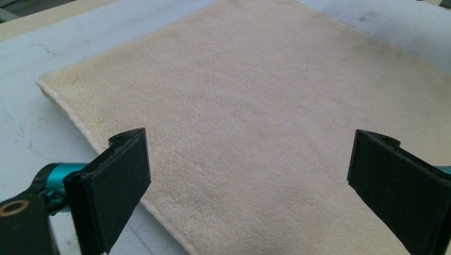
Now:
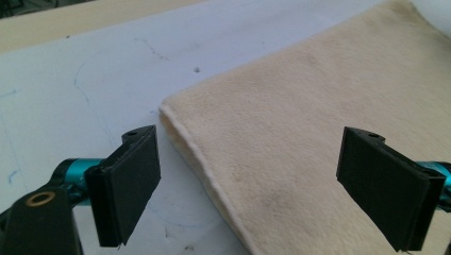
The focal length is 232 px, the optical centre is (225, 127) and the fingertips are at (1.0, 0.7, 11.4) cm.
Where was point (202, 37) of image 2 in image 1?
[92, 34]
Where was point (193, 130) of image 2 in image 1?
[62, 92]
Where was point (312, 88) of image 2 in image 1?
[172, 54]
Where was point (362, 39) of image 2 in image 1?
[224, 14]
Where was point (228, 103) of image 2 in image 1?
[98, 74]
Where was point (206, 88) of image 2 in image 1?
[79, 65]
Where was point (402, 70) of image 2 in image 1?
[256, 31]
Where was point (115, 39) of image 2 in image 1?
[14, 47]
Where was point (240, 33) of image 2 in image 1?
[124, 26]
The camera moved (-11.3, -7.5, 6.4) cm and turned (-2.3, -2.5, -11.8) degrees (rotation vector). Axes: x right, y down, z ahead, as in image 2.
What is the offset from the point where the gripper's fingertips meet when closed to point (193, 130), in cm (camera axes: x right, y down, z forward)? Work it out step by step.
In image 1: (62, 92)
Lens distortion: small
Without the rotation = (62, 92) rotated by (2.3, 2.5, 11.8) degrees = (86, 53)
Shift in x = 86 - 193 = -107 px
Pixels from centre = 86 - 225 = -139 px
Depth = (focal length × move right - pixels from centre × move ahead) / shift = (232 × (-11.3) - (-139) × 6.4) / (-107) = (-2621.6 - (-889.6)) / (-107) = -1732 / (-107) = 16.2 cm
Right of the camera = (x - centre x) × depth / focal length = (193 - 225) × 16.2 / 232 = -2.2 cm
Down from the camera = (y - centre y) × depth / focal length = (130 - 127) × 16.2 / 232 = 0.2 cm
From the fingertips = (right, down, depth) - fingertips = (-2.2, 0.2, 16.2) - (1.0, 0.7, 11.4) = (-3.2, -0.5, 4.8) cm
Between the fingers? no
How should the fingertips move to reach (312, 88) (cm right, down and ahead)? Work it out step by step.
In image 1: (172, 54)
Lens distortion: small
Without the rotation = (172, 54) rotated by (2.3, 2.5, 11.8) degrees = (199, 36)
Shift in x = 199 - 312 = -113 px
Pixels from centre = 199 - 225 = -26 px
Depth = (focal length × move right - pixels from centre × move ahead) / shift = (232 × (-11.3) - (-26) × 6.4) / (-113) = (-2621.6 - (-166.4)) / (-113) = -2455.2 / (-113) = 21.7 cm
Right of the camera = (x - centre x) × depth / focal length = (312 - 225) × 21.7 / 232 = 8.1 cm
Down from the camera = (y - centre y) × depth / focal length = (88 - 127) × 21.7 / 232 = -3.6 cm
From the fingertips = (right, down, depth) - fingertips = (8.1, -3.6, 21.7) - (1.0, 0.7, 11.4) = (7.1, -4.3, 10.3) cm
Between the fingers? no
